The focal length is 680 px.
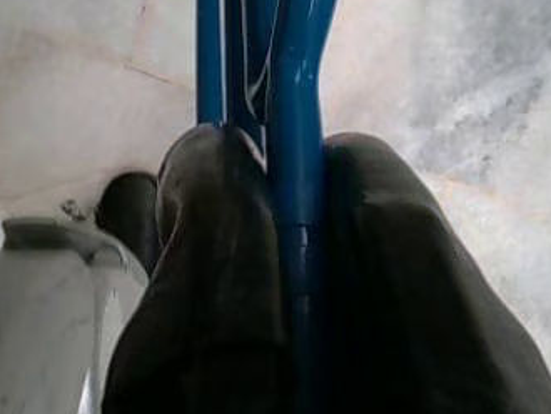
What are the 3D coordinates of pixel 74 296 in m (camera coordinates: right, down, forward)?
(-0.074, 0.033, 0.242)

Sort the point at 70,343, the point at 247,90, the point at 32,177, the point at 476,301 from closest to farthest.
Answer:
the point at 476,301 < the point at 247,90 < the point at 70,343 < the point at 32,177

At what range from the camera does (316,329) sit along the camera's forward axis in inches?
2.99

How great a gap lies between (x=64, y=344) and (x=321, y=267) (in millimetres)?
157

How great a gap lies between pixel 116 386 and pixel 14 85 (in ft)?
1.959

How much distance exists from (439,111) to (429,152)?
4.0 cm

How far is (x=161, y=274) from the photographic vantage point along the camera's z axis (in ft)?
0.220

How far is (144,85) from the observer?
0.607 metres

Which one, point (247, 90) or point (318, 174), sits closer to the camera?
point (318, 174)

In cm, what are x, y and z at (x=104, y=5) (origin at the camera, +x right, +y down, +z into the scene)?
(-15.5, -18.3, 59.0)

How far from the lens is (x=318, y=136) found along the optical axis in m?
0.084

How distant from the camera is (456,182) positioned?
0.662 m

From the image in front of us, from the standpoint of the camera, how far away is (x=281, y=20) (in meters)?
0.084

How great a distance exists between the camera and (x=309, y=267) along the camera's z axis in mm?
78

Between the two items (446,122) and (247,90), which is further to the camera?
(446,122)

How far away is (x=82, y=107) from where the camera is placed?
607 millimetres

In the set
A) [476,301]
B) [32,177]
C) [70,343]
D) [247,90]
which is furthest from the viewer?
[32,177]

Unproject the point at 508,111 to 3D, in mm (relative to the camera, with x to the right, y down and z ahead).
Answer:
(219, -92, 653)

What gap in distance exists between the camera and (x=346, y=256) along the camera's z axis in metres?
0.074

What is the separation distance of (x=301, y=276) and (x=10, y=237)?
253 millimetres

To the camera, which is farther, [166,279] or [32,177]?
[32,177]

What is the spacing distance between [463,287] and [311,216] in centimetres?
2.1
